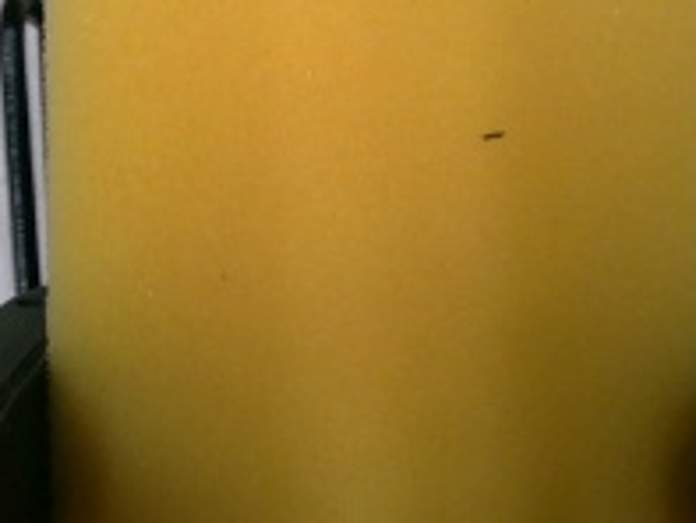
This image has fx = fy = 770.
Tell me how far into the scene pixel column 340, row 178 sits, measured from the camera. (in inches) Roughly 2.6 inches.
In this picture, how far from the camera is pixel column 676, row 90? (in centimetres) Estimated at 6.9 centimetres.
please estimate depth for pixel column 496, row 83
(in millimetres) I'd say 65 millimetres.
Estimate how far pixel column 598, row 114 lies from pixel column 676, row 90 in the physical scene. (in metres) 0.008 metres
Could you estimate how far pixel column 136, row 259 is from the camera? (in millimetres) Around 67 millimetres.
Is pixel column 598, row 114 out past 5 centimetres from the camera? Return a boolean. true
